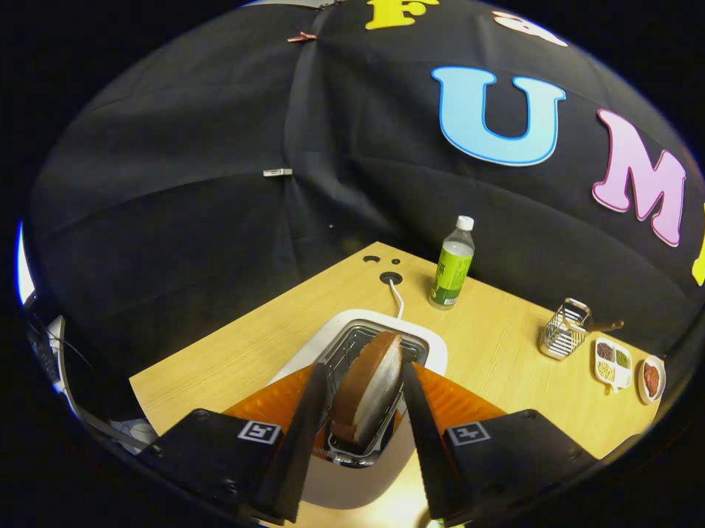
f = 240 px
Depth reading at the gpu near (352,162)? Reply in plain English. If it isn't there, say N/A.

N/A

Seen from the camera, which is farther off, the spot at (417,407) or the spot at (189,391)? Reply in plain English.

Out of the spot at (417,407) and the spot at (189,391), the one further from the camera is the spot at (189,391).

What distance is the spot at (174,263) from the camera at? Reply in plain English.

The spot at (174,263) lies at roughly 54.0cm from the camera.

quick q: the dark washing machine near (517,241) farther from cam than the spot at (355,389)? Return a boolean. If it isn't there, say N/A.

N/A

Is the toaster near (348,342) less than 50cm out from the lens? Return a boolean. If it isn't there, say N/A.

True

